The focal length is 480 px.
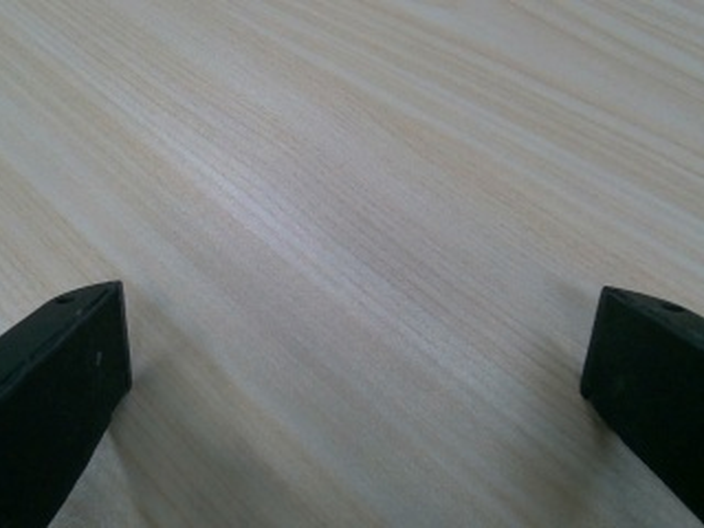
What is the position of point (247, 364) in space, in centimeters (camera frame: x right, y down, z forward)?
(-2.2, 2.1, 9.8)

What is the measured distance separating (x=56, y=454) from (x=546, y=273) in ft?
0.332

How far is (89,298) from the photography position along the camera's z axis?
70 millimetres

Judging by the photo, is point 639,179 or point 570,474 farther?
point 639,179

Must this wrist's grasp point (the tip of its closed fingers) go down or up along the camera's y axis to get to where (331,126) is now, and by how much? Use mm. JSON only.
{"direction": "up", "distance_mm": 43}

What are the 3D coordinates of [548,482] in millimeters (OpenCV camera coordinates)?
(36, 41, 92)

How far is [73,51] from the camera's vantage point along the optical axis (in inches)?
5.34

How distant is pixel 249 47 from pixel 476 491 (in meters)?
0.130

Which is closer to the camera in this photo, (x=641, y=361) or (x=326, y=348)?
(x=641, y=361)

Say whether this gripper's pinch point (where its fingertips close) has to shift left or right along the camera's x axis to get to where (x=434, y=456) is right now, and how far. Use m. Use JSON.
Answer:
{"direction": "right", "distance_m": 0.017}

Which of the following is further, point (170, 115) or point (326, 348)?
point (170, 115)

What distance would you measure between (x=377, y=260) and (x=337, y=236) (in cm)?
1.1

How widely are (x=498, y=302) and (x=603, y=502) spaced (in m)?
0.042

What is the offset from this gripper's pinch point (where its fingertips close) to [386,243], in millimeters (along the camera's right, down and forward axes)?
(10, -11, 1)

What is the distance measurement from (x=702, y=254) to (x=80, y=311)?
0.132m

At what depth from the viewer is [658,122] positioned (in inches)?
5.43

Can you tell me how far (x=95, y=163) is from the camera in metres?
0.118

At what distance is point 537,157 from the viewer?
5.08 inches

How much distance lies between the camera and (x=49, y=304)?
68mm

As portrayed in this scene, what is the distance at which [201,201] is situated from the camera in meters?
0.115

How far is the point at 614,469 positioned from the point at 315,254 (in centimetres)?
7.3

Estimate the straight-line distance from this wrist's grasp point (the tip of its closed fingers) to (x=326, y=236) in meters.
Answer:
0.014

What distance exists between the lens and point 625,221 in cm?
12.2

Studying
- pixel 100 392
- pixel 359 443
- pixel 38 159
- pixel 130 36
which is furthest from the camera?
pixel 130 36

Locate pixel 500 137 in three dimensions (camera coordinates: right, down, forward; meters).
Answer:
(0.039, -0.034, 0.131)

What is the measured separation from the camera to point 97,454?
0.287ft

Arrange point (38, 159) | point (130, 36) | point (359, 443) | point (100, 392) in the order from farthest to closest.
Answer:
point (130, 36)
point (38, 159)
point (359, 443)
point (100, 392)
